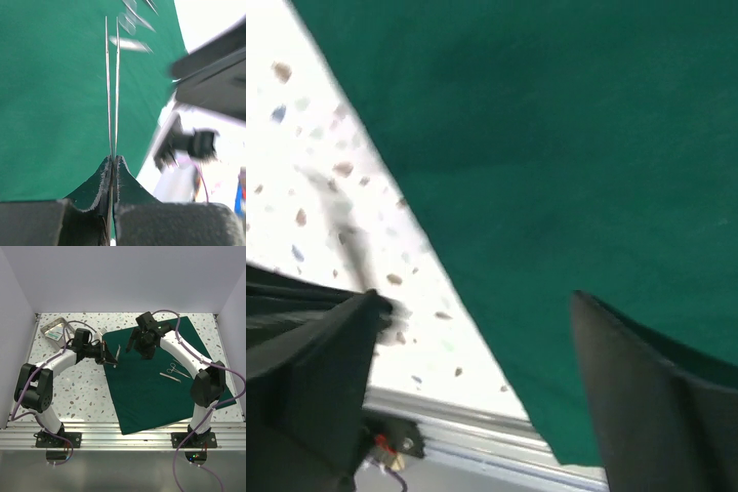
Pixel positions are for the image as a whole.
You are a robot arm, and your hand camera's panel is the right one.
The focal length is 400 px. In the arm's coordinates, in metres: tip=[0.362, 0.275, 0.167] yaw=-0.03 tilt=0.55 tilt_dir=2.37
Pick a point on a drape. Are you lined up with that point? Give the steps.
Drape: pixel (605, 133)
Where the gripper would land: (569, 177)
Error right in the image ≈ 0.019 m
Error up in the image ≈ 0.032 m
Image right, in the arm's axes = (cos(yaw), sin(yaw)) = (cos(-0.03), sin(-0.03)) = (1.000, -0.030)
Image up, in the arm's axes = (-sin(yaw), cos(yaw)) = (0.030, 1.000)
Move = error right · image right + error up · image up = 0.019 · (1.000, -0.030) + 0.032 · (0.030, 1.000) = (0.020, 0.031) m
New position = tip + move = (0.362, 0.275) + (0.020, 0.031) = (0.382, 0.306) m
Distance to move = √(0.020² + 0.031²) = 0.037 m
Lined up (within 0.02 m)? 0.037 ≥ 0.02, so no
